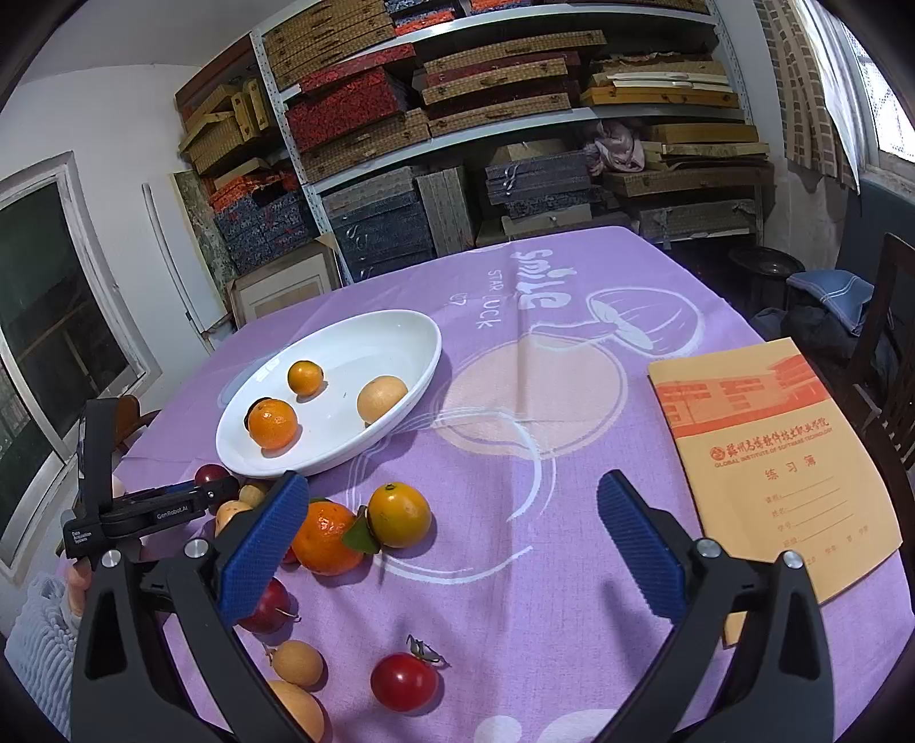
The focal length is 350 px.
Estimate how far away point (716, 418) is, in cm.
18.6
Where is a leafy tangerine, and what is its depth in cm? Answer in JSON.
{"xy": [329, 538], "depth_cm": 17.0}
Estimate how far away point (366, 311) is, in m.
0.56
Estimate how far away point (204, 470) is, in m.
0.24
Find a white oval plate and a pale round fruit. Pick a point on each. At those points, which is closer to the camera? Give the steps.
White oval plate: at (401, 338), depth ≈ 38.9 cm
Pale round fruit: at (382, 399), depth ≈ 26.9 cm
Compare the depths: 26.9 < 38.9
Closer to the camera: pale round fruit
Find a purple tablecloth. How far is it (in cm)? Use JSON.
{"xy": [544, 400], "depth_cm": 26.3}
